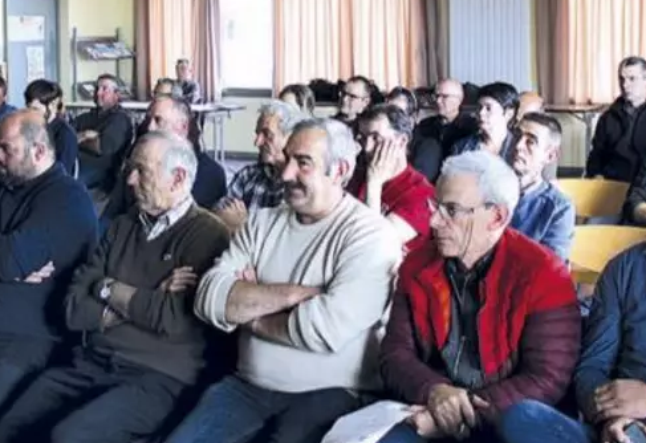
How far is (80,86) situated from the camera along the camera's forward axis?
49.8 ft

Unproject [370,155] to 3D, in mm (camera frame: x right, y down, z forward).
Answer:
(183, -252, 4623)

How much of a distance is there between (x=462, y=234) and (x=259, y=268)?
69 cm

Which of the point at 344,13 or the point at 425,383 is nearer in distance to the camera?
the point at 425,383

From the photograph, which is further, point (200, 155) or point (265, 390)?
point (200, 155)

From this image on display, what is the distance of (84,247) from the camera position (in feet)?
13.5

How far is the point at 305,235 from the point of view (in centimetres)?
355

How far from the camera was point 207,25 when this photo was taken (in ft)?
48.8

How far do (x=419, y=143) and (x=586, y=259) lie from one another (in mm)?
2414

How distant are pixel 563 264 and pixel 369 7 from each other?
427 inches

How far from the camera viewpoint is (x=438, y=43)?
13413 millimetres

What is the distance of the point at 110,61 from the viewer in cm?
1568

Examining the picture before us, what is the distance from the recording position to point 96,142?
8.28m

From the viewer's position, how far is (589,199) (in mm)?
5847

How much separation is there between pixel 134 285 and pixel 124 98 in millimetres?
11152

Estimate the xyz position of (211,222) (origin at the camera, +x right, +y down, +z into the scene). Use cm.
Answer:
(-35, 0, 383)

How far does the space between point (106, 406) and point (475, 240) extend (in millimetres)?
1202

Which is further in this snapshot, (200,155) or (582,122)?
(582,122)

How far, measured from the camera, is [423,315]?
126 inches

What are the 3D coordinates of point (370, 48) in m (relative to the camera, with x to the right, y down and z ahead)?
(0.55, -1.98, 13.74)

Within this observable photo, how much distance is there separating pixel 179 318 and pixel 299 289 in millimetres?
434

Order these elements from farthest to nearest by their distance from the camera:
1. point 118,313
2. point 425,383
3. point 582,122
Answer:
point 582,122 > point 118,313 > point 425,383

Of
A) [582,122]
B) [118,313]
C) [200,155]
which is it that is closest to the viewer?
[118,313]
